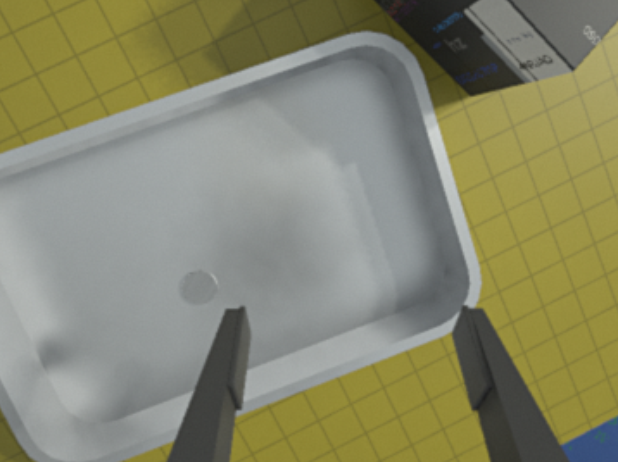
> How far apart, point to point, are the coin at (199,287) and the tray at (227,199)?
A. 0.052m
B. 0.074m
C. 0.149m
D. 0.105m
A
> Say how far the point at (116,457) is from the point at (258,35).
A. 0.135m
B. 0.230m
B
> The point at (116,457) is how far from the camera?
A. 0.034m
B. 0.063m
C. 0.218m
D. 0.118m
C
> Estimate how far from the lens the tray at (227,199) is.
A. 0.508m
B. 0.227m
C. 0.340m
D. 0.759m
B
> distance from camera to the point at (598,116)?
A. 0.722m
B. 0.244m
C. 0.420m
B
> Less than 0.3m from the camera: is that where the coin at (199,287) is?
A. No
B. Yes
B
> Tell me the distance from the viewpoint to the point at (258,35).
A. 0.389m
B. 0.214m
B
